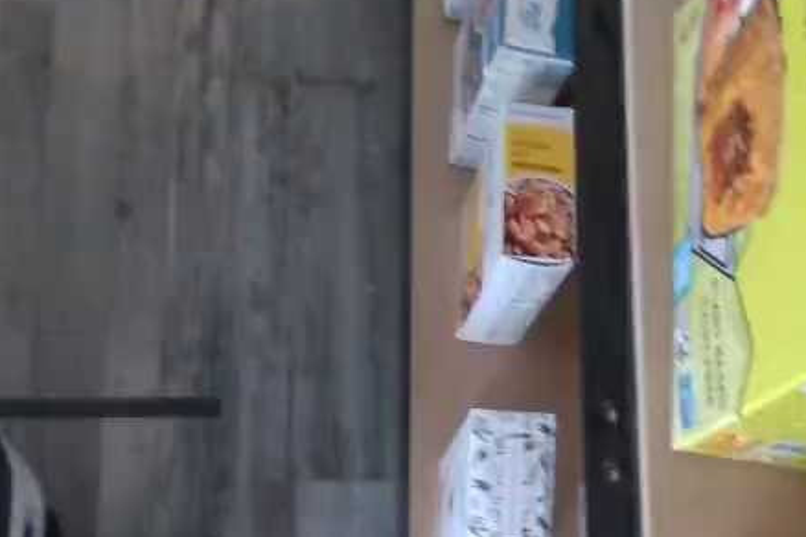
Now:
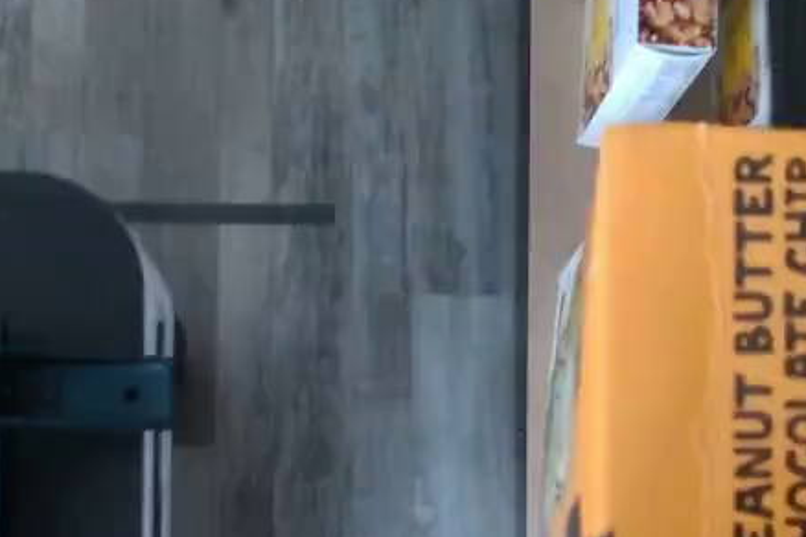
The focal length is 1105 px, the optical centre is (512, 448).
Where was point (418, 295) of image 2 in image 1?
[303, 482]
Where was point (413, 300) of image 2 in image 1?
[297, 488]
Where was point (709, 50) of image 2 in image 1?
[569, 261]
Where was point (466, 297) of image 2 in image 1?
[350, 482]
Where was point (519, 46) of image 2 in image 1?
[402, 251]
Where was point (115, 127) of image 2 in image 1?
[2, 326]
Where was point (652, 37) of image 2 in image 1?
[516, 250]
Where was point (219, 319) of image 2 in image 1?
[100, 510]
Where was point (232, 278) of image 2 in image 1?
[115, 470]
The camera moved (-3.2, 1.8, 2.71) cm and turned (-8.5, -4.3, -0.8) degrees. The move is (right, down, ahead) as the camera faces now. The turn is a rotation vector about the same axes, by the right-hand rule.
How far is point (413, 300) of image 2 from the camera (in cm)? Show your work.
In image 1: (297, 488)
Lens distortion: small
Corrected for the turn = (297, 488) rotated by (8.5, 4.3, 0.8) degrees = (382, 322)
Parallax in x = 382 - 413 = -31 px
Pixels from centre = 382 - 512 = -130 px
Depth = (focal length × move right - pixels from centre × move ahead) / parallax = (1105 × (-3.2) - (-130) × 2.71) / (-31) = (-3536 - (-352.3)) / (-31) = -3183.7 / (-31) = 102.7 cm
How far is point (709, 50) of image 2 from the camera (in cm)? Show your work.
In image 1: (569, 261)
Lens distortion: small
Corrected for the turn = (569, 261) rotated by (8.5, 4.3, 0.8) degrees = (660, 86)
Parallax in x = 660 - 709 = -49 px
Pixels from centre = 660 - 512 = 148 px
Depth = (focal length × move right - pixels from centre × move ahead) / parallax = (1105 × (-3.2) - 148 × 2.71) / (-49) = (-3536 - 401.08) / (-49) = -3937.08 / (-49) = 80.3 cm
